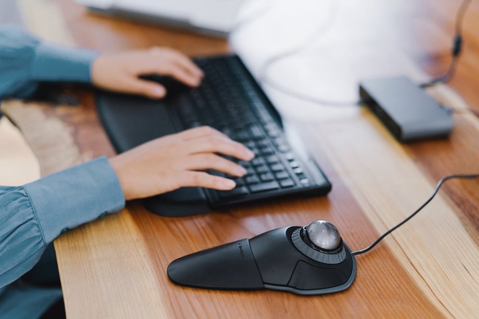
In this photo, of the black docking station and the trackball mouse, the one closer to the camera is the trackball mouse.
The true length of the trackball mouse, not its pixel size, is 18.6 cm.
